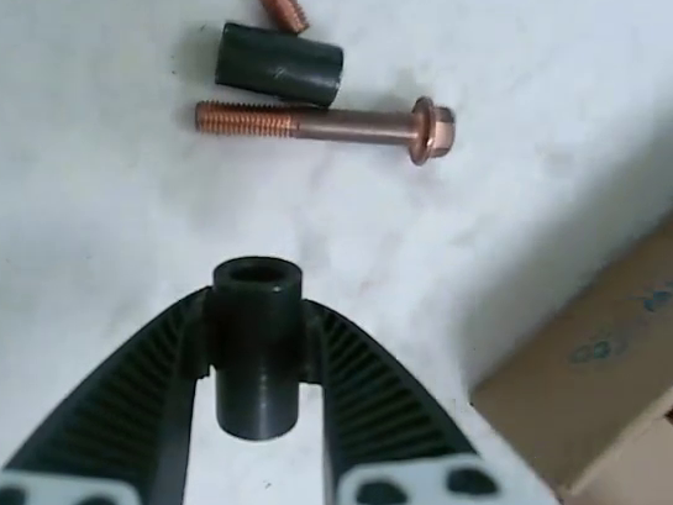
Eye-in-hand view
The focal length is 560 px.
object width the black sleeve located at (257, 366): 2.2 centimeters
